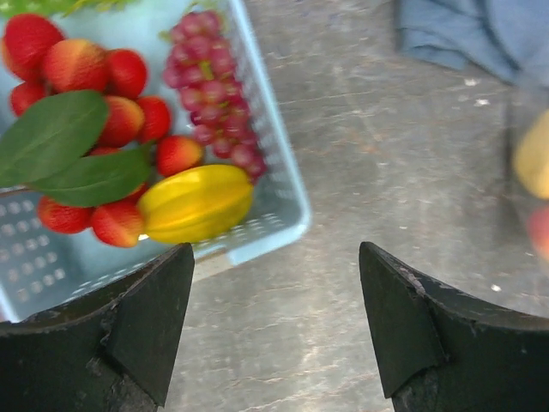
I need to center on the yellow ridged fruit at pixel (195,205). Shift left or right?
[A] right
[B] left
B

Going 41 millimeters along the direction the fingers point: short of the yellow ridged fruit at pixel (195,205) still?
[A] No
[B] Yes
B

